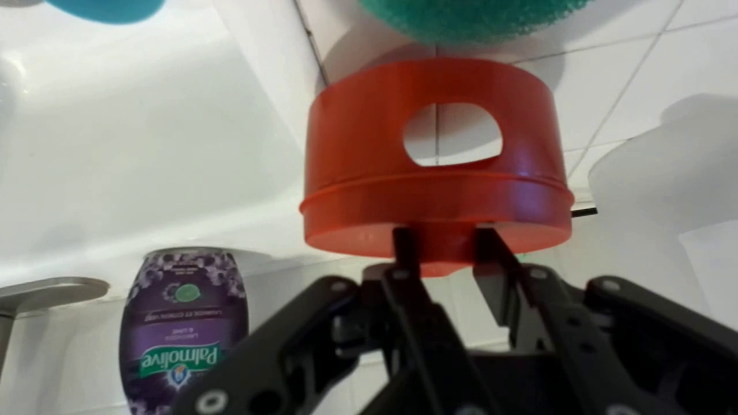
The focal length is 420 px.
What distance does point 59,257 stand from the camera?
36.7 cm

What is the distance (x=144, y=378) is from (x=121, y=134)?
0.215 metres

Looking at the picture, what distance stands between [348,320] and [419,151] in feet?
0.583

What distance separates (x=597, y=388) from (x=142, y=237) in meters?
0.361

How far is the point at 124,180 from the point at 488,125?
302mm

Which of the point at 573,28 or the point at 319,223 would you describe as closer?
the point at 319,223

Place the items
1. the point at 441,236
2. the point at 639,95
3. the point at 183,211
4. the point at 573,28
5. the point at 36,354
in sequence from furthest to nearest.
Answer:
the point at 36,354 > the point at 183,211 > the point at 639,95 > the point at 573,28 > the point at 441,236

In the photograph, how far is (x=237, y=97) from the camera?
367 mm

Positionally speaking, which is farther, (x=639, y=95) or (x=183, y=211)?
(x=183, y=211)

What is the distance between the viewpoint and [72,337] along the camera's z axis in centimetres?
45.9

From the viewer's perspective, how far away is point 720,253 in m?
0.245

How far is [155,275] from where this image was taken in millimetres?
362

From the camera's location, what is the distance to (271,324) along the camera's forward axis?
0.340 ft

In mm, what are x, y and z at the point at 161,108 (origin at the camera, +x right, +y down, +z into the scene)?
(-192, -92, 388)

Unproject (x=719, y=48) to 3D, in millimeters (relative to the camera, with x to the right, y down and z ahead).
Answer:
(185, -85, 225)

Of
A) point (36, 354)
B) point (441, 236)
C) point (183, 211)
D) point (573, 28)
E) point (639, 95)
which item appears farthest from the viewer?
point (36, 354)

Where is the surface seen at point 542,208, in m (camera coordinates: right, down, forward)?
(0.059, 0.000, 0.145)

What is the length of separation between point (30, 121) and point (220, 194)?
248mm

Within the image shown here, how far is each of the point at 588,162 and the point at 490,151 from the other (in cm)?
9.3

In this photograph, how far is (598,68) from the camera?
22.6 cm

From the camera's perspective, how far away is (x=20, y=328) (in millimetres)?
471

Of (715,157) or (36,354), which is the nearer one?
(715,157)

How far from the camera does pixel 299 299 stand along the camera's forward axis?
114 mm
